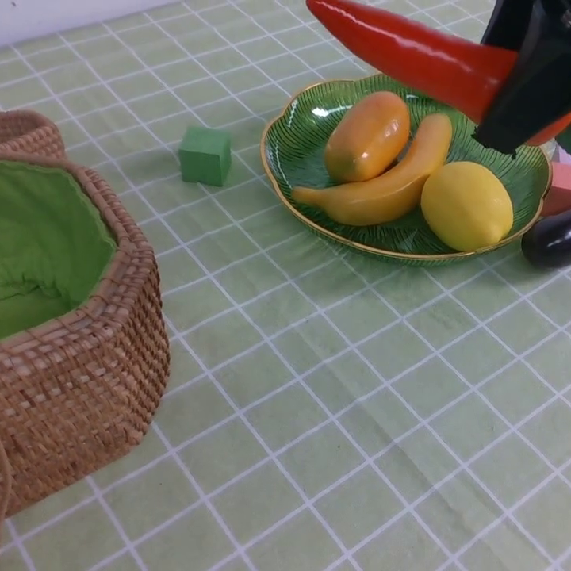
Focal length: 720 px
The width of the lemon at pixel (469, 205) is 6.4 cm.
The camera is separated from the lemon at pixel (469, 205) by 54.6 cm.
